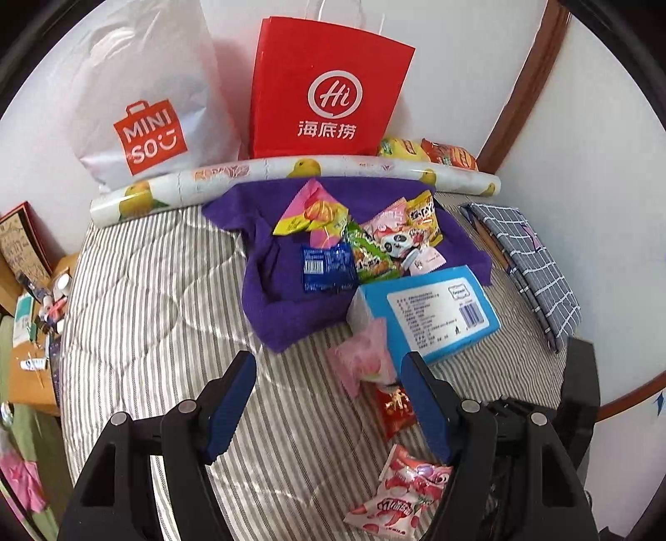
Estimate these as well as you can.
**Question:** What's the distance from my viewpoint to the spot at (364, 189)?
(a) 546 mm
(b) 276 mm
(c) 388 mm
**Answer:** c

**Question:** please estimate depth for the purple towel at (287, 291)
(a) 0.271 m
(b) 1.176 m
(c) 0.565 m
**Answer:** a

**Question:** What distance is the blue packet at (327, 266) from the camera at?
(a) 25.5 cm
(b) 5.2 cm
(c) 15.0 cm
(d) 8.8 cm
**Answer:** a

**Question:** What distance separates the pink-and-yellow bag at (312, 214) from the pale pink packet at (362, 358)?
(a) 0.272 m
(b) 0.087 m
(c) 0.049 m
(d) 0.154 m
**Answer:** d

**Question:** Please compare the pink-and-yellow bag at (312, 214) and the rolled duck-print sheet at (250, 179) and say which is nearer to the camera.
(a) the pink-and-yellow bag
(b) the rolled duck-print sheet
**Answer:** a

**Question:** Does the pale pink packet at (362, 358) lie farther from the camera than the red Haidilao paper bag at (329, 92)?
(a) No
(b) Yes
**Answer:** a

